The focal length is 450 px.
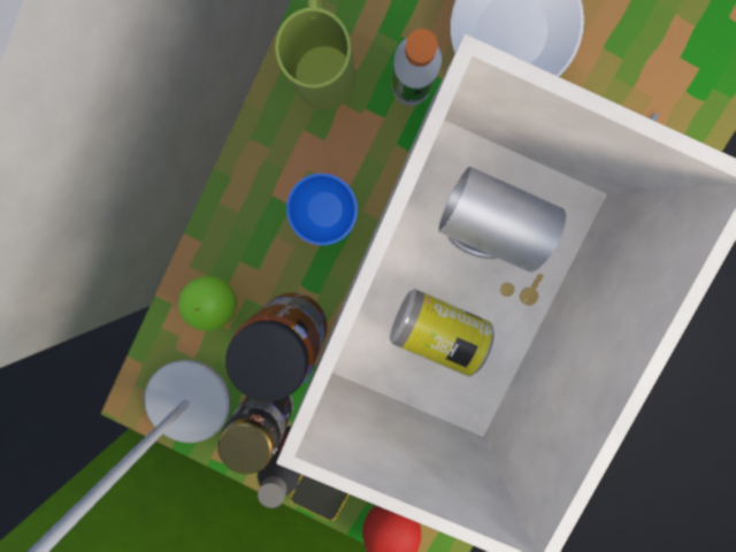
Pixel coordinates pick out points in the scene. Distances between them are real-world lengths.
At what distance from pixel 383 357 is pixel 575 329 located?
0.24m

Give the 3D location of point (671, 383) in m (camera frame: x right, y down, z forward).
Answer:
(0.920, 0.326, 1.351)

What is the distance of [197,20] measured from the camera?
657mm

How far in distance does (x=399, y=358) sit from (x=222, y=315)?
23.4 cm

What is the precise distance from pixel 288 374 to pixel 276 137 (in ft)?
0.98

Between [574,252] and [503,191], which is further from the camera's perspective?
[574,252]

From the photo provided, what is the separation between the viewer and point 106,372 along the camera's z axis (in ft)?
4.55

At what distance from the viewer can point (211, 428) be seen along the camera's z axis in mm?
605

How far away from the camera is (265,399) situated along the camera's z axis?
1.473ft

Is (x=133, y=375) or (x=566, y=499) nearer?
(x=566, y=499)

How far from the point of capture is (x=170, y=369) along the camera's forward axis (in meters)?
0.59

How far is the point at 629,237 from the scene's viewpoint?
1.546 ft

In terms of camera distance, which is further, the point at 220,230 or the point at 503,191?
the point at 220,230

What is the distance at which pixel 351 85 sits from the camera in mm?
524

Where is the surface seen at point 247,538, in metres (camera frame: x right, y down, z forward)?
(-0.197, 0.431, 0.730)

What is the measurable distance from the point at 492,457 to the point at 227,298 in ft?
1.26

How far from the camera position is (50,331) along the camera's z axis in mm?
697
